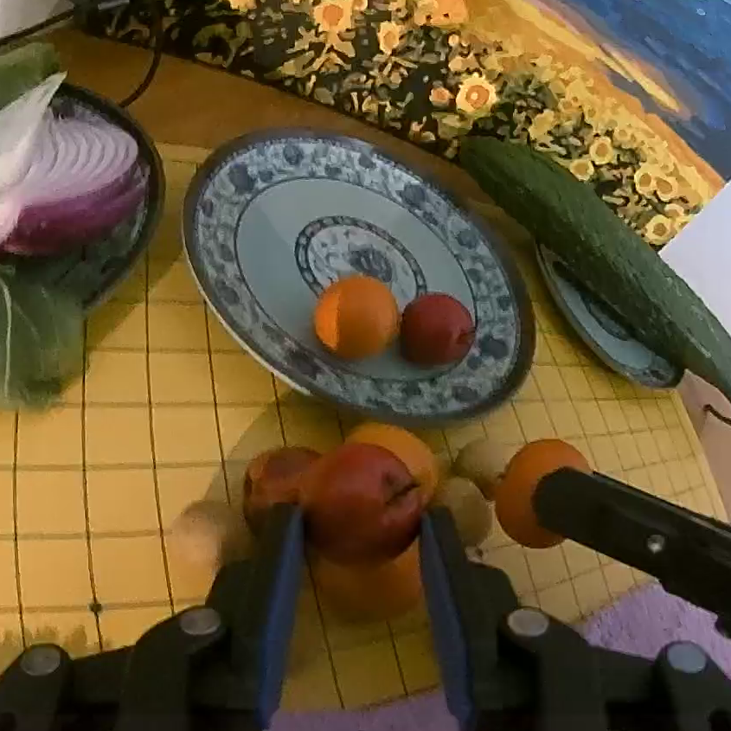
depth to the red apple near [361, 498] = 0.116 metres
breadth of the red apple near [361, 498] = 0.028 metres
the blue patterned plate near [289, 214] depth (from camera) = 0.245 metres
